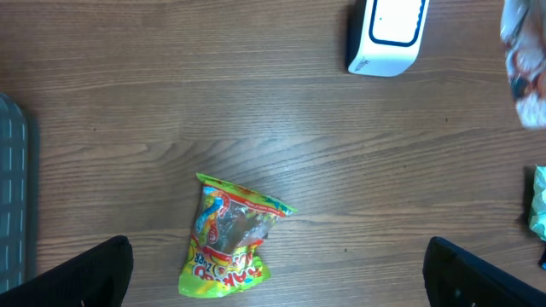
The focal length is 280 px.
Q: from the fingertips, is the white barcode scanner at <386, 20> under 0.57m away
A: yes
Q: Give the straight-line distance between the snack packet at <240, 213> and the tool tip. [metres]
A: roughly 0.281m
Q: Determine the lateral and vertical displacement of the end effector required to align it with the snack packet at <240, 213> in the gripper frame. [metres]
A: 0.046m to the left / 0.161m down
